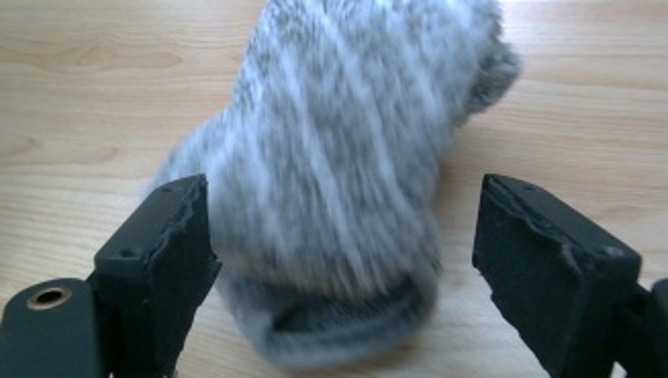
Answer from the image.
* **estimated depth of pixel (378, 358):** 0.147 meters
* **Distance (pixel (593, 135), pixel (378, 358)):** 0.115 meters
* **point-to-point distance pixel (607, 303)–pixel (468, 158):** 0.111 meters
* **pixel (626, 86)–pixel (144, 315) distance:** 0.193 meters
